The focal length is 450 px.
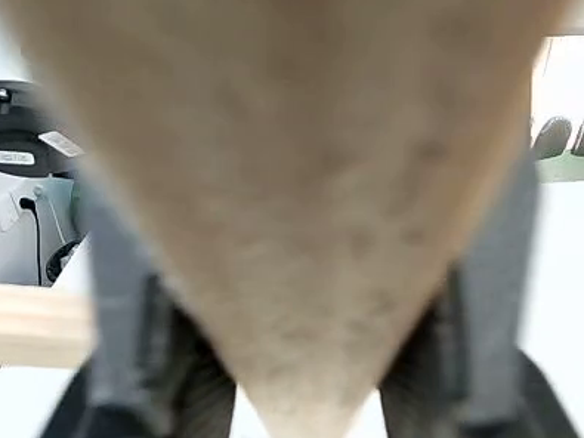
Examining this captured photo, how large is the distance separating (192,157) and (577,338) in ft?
1.530

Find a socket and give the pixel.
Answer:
[5, 209]

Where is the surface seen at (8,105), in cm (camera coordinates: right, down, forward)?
(-15.9, -6.4, 25.6)

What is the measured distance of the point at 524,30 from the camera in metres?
0.036

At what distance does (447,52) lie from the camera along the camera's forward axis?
36 mm

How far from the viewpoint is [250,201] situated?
0.151ft

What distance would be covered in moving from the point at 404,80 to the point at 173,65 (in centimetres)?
1.9

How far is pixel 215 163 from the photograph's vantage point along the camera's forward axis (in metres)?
0.043

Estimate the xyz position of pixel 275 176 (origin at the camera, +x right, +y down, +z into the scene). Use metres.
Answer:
(-0.002, -0.004, 0.044)

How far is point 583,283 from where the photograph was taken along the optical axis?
1.522 ft

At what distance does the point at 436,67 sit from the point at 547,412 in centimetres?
4.6

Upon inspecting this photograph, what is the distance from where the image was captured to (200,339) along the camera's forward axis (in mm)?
63

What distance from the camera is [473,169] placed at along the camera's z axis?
0.044 meters

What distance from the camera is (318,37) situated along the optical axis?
0.035m
